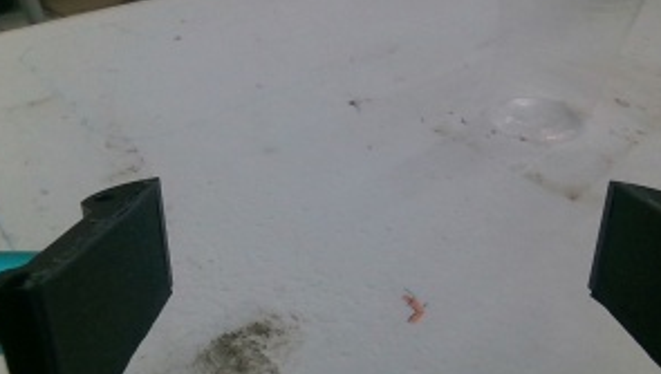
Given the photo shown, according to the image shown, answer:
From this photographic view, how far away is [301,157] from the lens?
8.82 inches

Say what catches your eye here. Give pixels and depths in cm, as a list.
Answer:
- small orange scrap (413,305): 15.6 cm

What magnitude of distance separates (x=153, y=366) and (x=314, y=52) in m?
0.24

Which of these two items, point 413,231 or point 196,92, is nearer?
point 413,231

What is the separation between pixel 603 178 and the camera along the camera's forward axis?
0.21 metres

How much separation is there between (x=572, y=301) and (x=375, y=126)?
0.13m

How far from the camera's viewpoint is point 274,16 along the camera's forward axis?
0.38 metres

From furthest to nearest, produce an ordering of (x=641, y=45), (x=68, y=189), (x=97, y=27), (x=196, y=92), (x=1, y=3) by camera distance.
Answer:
(x=1, y=3) > (x=97, y=27) > (x=641, y=45) > (x=196, y=92) > (x=68, y=189)

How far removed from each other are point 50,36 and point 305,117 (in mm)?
228

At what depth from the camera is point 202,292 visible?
0.531ft

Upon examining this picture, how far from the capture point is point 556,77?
22.3 centimetres

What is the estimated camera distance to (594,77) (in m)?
0.22

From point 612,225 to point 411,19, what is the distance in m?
0.31

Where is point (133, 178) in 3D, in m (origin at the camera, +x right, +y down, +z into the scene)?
(-0.087, -0.004, 0.214)

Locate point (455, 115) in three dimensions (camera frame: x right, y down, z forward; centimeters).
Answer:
(6.6, -3.8, 25.4)

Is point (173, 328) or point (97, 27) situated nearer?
point (173, 328)

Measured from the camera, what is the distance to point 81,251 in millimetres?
72

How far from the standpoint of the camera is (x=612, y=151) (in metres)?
0.23
